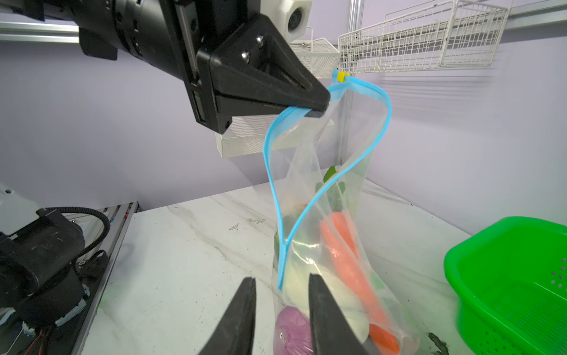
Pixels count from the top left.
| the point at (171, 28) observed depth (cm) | 11.2 |
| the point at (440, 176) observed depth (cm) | 50.2 |
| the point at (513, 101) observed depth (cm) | 36.8 |
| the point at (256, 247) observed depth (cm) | 42.2 |
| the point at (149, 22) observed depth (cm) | 12.9 |
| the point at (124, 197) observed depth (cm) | 57.7 |
